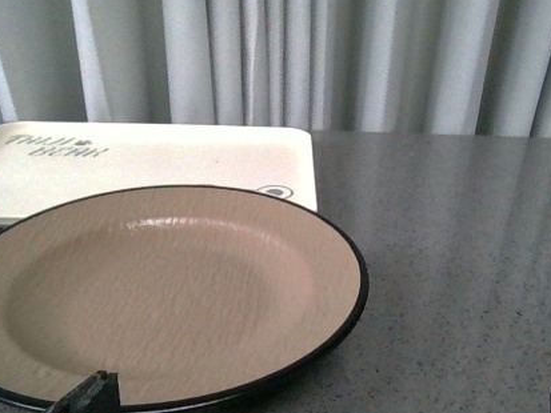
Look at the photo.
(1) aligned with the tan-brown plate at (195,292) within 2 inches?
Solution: No.
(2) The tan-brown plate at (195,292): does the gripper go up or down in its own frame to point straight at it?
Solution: Down.
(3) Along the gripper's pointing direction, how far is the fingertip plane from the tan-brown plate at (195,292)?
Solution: 195 millimeters.
